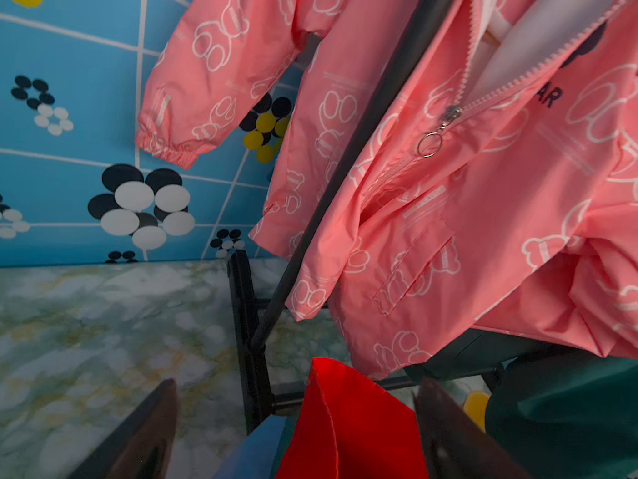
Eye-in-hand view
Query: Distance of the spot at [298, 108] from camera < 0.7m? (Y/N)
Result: Y
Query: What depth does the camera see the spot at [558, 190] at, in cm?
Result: From the viewpoint of this photo, the spot at [558, 190] is 21cm away.
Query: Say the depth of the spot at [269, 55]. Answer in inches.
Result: The estimated depth of the spot at [269, 55] from the camera is 12in.
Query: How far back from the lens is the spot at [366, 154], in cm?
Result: The spot at [366, 154] is at a depth of 26cm.
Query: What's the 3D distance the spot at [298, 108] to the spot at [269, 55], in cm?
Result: Going straight from the spot at [298, 108] to the spot at [269, 55] covers 6cm.
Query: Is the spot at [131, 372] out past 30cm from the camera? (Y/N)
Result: Y
